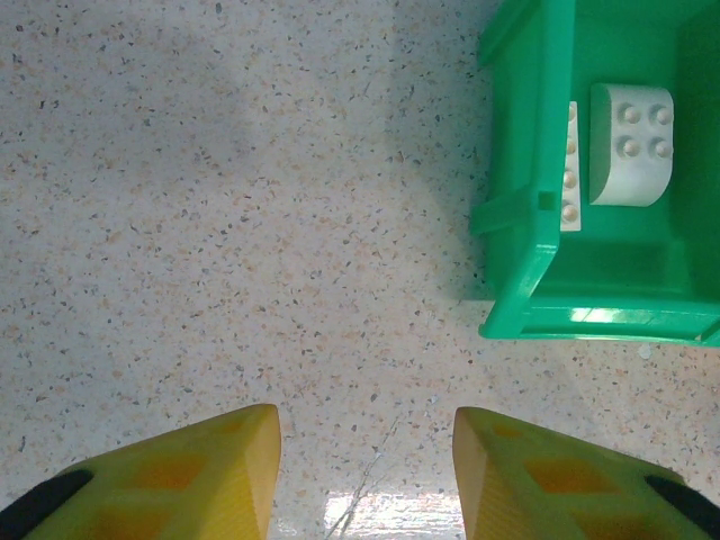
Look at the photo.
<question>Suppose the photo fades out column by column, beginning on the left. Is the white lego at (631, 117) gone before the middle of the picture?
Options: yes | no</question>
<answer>no</answer>
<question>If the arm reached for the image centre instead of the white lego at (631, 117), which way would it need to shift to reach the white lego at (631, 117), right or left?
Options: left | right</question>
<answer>right</answer>
